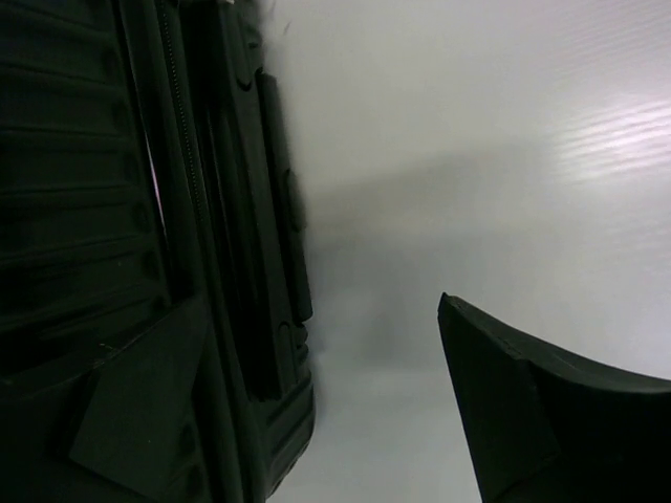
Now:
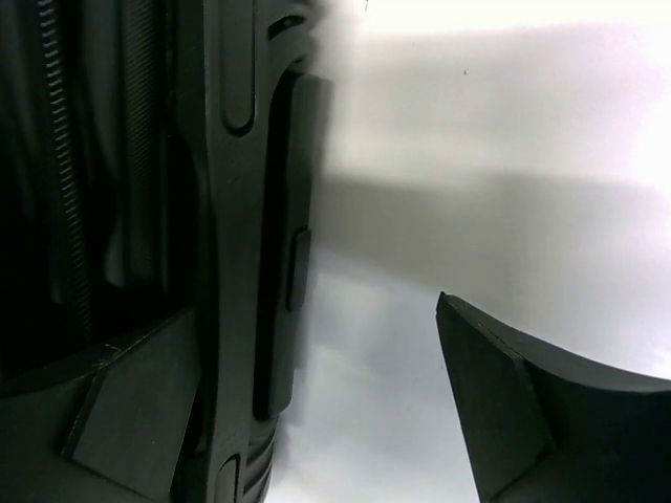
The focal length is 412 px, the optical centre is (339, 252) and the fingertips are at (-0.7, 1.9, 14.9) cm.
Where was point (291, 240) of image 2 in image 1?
[283, 175]
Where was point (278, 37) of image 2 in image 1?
[253, 49]
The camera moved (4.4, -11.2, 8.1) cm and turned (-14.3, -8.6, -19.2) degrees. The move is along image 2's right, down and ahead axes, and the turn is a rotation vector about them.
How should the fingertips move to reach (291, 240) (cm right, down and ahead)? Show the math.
Same point in image 1: (283, 175)
Lens distortion: small
With the camera's turn undone = (283, 175) rotated by (14.3, 8.6, 19.2) degrees = (391, 58)
Shift in y = 58 - 240 = -182 px
Pixels from centre = 58 - 252 = -194 px
Depth = (focal length · move down - pixels from centre · move ahead) / shift = (412 · (-11.2) - (-194) · 8.1) / (-182) = (-4614.4 - (-1571.4)) / (-182) = -3043 / (-182) = 16.7 cm
Right of the camera = (x - centre x) · depth / focal length = (291 - 339) · 16.7 / 412 = -1.9 cm
Down from the camera = (y - centre y) · depth / focal length = (240 - 252) · 16.7 / 412 = -0.5 cm
Offset = (right, down, depth) - fingertips = (-1.9, -0.5, 16.7) - (-0.7, 1.9, 14.9) = (-1.2, -2.4, 1.8) cm
If I closed now, would that point be between the fingertips? no
